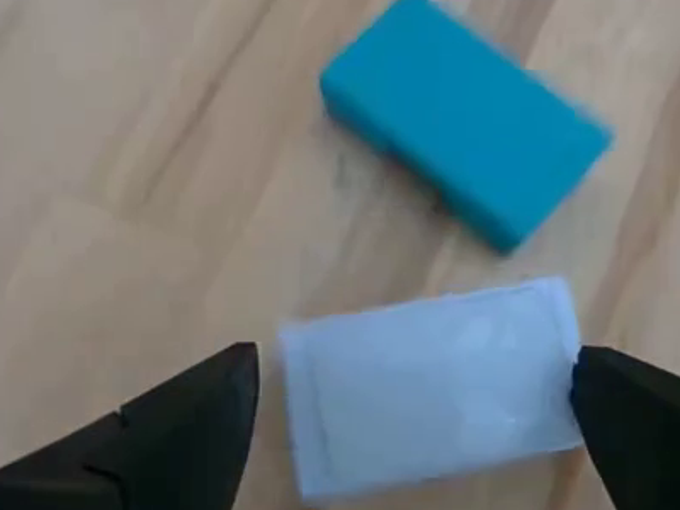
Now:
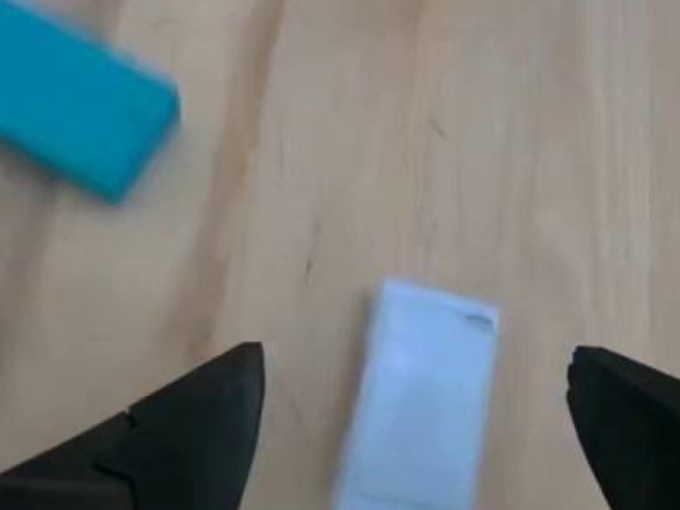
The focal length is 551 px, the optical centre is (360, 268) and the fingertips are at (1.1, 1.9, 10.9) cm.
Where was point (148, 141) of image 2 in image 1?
[564, 191]
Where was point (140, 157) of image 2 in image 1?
[550, 207]
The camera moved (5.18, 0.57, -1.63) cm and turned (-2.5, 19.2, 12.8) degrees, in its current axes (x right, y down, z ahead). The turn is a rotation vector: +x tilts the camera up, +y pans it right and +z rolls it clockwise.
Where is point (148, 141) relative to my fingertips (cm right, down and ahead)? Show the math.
In image 1: (564, 191)
Lens distortion: small
Without the rotation = (564, 191) rotated by (2.5, -19.2, -12.8) degrees = (350, 150)
Parallax in x = 350 - 148 = 202 px
Pixels from centre = 350 - 360 = -10 px
Depth = (focal length * move right - pixels from centre * move ahead) / parallax = (551 * 5.18 - (-10) * (-1.63)) / 202 = (2854.18 - 16.3) / 202 = 2837.88 / 202 = 14.0 cm
Right of the camera = (x - centre x) * depth / focal length = (148 - 360) * 14.0 / 551 = -5.4 cm
Down from the camera = (y - centre y) * depth / focal length = (141 - 268) * 14.0 / 551 = -3.2 cm
From the fingertips = (right, down, depth) - fingertips = (-5.4, -3.2, 14.0) - (1.1, 1.9, 10.9) = (-6.5, -5.1, 3.1) cm
Would the fingertips close on that exact spot? no
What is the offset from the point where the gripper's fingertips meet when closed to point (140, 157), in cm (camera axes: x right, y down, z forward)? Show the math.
In image 1: (550, 207)
Lens distortion: small
Without the rotation = (550, 207) rotated by (2.5, -19.2, -12.8) degrees = (341, 167)
Parallax in x = 341 - 140 = 201 px
Pixels from centre = 341 - 360 = -19 px
Depth = (focal length * move right - pixels from centre * move ahead) / parallax = (551 * 5.18 - (-19) * (-1.63)) / 201 = (2854.18 - 30.97) / 201 = 2823.21 / 201 = 14.0 cm
Right of the camera = (x - centre x) * depth / focal length = (140 - 360) * 14.0 / 551 = -5.6 cm
Down from the camera = (y - centre y) * depth / focal length = (157 - 268) * 14.0 / 551 = -2.8 cm
From the fingertips = (right, down, depth) - fingertips = (-5.6, -2.8, 14.0) - (1.1, 1.9, 10.9) = (-6.7, -4.7, 3.1) cm
Would the fingertips close on that exact spot? no
